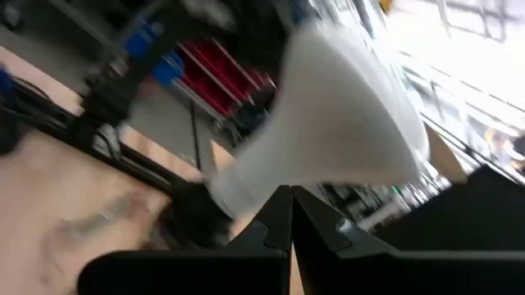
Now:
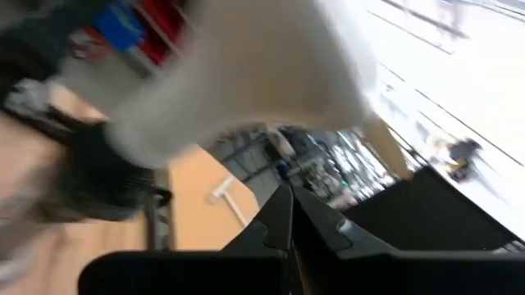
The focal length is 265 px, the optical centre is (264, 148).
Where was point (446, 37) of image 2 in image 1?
[493, 23]
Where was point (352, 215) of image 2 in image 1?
[405, 223]
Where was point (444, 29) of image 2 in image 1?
[489, 15]
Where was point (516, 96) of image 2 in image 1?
out of view
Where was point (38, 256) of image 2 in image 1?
hidden
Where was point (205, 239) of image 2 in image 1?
hidden
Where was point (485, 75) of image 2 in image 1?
out of view
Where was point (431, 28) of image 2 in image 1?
[473, 16]
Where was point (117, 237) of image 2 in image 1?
hidden
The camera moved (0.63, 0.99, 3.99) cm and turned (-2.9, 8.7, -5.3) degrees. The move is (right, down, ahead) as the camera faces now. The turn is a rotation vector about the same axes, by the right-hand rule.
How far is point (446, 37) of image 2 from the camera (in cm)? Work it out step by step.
Match in image 1: (493, 23)
Lens distortion: small
Corrected for the turn = (493, 23) rotated by (2.9, -8.7, 5.3) degrees = (444, 39)
Parallax in x = 444 − 446 = -2 px, too small to triangulate
Depth by eye ≈ 276.9 cm
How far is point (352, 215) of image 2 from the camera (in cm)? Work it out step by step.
Match in image 1: (405, 223)
Lens distortion: small
Corrected for the turn = (405, 223) rotated by (2.9, -8.7, 5.3) degrees = (349, 214)
Parallax in x = 349 − 352 = -3 px, too small to triangulate
Depth by eye ≈ 131.5 cm
